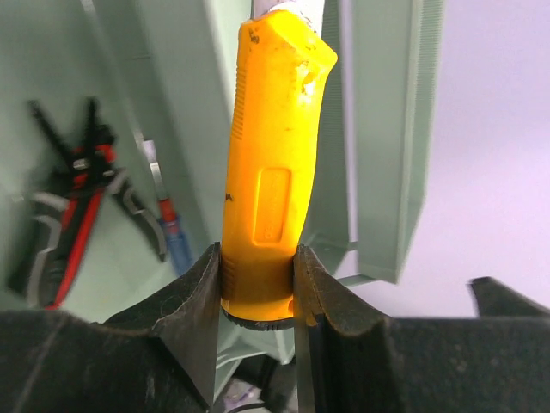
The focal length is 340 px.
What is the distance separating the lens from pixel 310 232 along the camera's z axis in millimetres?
404

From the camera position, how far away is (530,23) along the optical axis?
0.410 meters

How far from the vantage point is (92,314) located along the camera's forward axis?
0.999ft

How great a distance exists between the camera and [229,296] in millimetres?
120

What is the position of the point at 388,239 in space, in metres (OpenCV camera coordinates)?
(0.104, 0.027, 0.315)

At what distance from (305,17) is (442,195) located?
0.538 m

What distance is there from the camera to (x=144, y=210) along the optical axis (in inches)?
12.77

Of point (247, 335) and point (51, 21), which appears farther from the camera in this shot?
point (247, 335)

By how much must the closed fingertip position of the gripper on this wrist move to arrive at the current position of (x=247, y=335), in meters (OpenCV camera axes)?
(-0.020, 0.092, 0.149)

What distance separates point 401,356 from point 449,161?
1.878ft

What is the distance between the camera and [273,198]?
10.8cm

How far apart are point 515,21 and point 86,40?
0.484m

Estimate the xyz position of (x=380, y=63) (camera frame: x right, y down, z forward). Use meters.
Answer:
(0.073, -0.104, 0.237)

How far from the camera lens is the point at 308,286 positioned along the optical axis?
9.5cm

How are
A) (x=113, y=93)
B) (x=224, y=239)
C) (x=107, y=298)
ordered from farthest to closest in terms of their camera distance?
(x=107, y=298), (x=113, y=93), (x=224, y=239)

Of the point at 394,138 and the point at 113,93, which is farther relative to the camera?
the point at 113,93

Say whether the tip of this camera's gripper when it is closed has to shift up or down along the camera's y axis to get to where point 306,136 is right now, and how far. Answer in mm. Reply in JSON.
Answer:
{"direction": "up", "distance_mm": 41}

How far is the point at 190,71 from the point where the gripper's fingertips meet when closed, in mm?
98

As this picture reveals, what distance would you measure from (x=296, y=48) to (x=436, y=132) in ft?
1.664

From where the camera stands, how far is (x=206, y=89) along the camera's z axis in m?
0.170

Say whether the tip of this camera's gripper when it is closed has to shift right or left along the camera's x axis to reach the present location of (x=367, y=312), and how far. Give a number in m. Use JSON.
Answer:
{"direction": "right", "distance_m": 0.026}

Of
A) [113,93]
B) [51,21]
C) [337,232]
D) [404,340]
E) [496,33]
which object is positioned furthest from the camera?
[496,33]

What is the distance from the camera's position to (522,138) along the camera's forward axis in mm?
465

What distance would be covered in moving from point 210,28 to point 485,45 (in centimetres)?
44.4

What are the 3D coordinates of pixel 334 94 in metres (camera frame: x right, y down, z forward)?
(0.050, -0.102, 0.294)

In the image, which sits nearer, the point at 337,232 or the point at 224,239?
the point at 224,239

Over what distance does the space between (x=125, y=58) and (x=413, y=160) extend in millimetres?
338
